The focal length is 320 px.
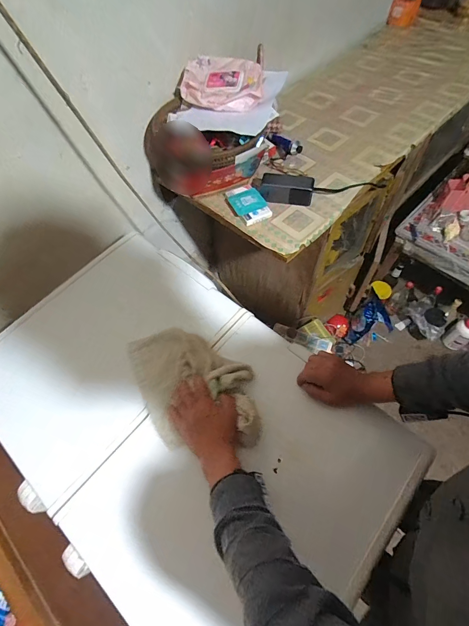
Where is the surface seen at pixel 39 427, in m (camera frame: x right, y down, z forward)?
(-0.381, 0.223, 0.618)

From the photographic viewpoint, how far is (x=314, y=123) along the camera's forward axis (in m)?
1.00

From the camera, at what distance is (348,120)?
3.299 ft

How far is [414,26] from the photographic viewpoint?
1261mm

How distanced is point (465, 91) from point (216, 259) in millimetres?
1051

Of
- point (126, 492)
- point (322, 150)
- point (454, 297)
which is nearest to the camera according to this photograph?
point (126, 492)

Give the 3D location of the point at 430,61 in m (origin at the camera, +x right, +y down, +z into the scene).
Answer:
(0.726, -0.930, 1.175)

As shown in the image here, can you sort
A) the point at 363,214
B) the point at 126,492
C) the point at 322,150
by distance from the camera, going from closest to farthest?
the point at 126,492 → the point at 322,150 → the point at 363,214

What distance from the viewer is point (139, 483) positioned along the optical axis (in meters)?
0.56

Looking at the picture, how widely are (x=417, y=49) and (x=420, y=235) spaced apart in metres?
0.69

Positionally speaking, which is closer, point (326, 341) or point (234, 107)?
point (234, 107)

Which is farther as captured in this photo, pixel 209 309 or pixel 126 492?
pixel 209 309

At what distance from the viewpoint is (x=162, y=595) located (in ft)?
1.58

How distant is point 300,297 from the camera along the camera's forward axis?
116.6cm

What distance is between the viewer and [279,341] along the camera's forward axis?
669 mm

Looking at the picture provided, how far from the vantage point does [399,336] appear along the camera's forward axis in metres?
1.58

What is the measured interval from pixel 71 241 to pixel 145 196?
259mm

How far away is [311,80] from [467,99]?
0.54m

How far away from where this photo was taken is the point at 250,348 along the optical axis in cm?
65.4

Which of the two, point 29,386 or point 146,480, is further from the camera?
point 29,386

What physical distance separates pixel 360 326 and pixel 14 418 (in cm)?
133.6

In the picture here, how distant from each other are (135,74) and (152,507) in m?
0.92

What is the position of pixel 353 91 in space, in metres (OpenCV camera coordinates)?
(0.414, -0.770, 1.106)
